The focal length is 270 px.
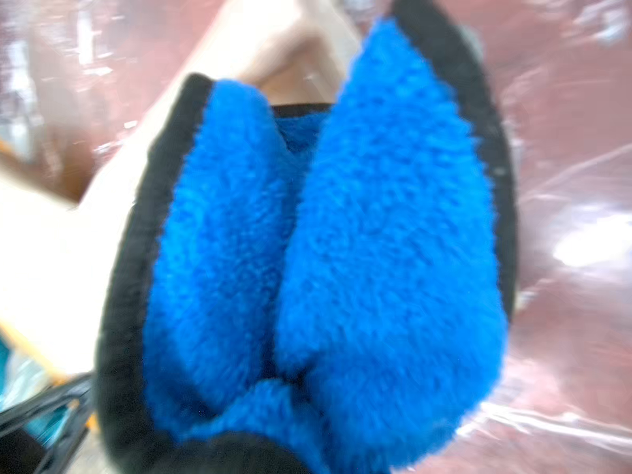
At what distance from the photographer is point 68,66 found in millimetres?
211

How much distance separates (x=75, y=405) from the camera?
0.621 ft

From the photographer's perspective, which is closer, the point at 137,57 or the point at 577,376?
the point at 577,376

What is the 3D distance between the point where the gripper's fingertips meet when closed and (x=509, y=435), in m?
0.092

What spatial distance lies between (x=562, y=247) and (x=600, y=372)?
1.85 inches

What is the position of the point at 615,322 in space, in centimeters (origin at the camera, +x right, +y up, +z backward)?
(10.6, -2.8, -9.1)

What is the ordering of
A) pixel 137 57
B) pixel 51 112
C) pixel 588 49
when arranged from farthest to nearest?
pixel 51 112 → pixel 137 57 → pixel 588 49

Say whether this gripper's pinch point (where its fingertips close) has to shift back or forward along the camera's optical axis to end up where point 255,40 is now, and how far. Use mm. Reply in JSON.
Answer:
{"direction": "forward", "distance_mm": 35}

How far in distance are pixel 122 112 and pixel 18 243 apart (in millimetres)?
100

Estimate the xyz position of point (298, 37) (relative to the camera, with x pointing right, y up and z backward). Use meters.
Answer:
(-0.008, 0.085, -0.120)

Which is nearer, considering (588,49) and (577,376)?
(588,49)

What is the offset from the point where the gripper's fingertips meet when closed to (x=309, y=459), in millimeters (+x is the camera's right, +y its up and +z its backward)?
(-5, 13, 48)

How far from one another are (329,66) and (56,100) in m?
0.254

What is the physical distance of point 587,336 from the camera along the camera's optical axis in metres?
0.095

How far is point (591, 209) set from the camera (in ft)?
0.285

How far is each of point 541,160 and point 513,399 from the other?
0.093 metres

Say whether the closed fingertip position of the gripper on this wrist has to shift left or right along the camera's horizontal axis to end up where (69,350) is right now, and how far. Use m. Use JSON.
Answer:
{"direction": "left", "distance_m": 0.160}

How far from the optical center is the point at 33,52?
0.754 ft

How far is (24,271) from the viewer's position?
172 millimetres

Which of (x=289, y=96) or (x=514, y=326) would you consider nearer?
(x=514, y=326)

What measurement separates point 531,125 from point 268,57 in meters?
0.116

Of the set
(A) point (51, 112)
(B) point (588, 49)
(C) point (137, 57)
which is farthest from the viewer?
(A) point (51, 112)

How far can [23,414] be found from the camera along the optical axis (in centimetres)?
17.7

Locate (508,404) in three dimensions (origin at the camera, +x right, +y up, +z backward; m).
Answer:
(0.085, -0.068, -0.114)

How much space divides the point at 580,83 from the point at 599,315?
0.075m

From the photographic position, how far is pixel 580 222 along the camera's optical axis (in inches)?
3.51

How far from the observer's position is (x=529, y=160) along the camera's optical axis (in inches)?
3.61
